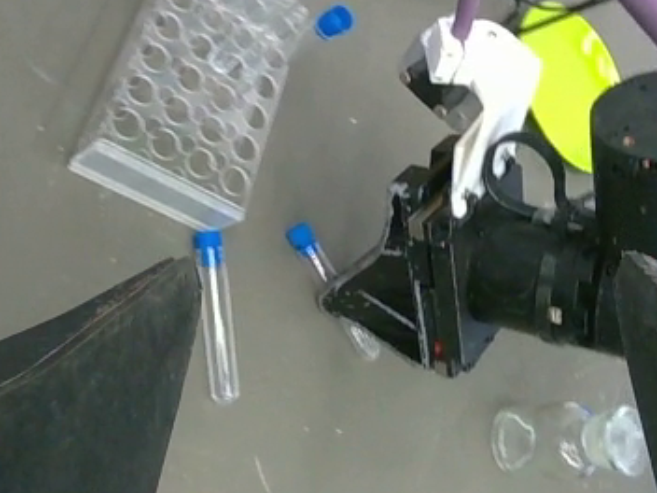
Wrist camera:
Operator: Answer true or false: in the wrist camera view, the gripper is to the right of the test tube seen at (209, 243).
Robot: true
Operator: If a wipe transition reveals the image starting from the left edge, is the gripper revealed after or before the test tube?
Robot: after
